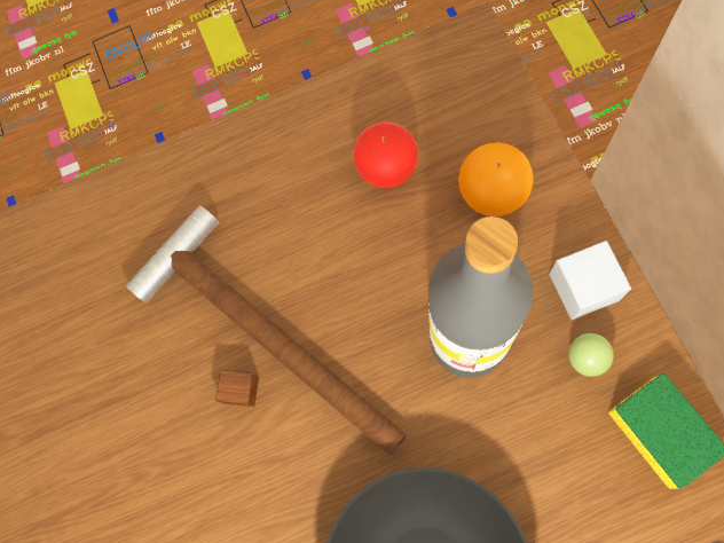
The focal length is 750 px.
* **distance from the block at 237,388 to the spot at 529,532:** 29.7 cm.
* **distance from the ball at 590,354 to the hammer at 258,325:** 31.1 cm.
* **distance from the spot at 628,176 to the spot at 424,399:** 91.9 cm.
